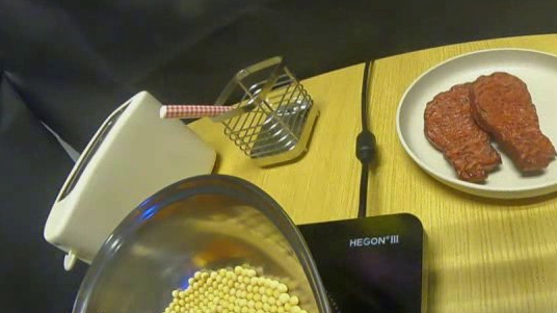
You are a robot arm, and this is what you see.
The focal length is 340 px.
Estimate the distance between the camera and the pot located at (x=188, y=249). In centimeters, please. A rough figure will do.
24
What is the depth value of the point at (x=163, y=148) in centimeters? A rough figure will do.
41
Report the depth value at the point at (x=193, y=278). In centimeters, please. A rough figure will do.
24
